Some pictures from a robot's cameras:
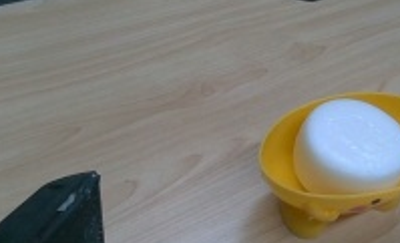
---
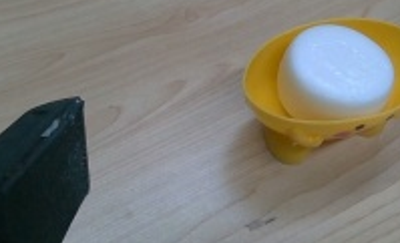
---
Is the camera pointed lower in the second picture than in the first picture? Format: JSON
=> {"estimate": "yes"}
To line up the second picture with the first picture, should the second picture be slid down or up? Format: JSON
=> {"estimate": "down"}
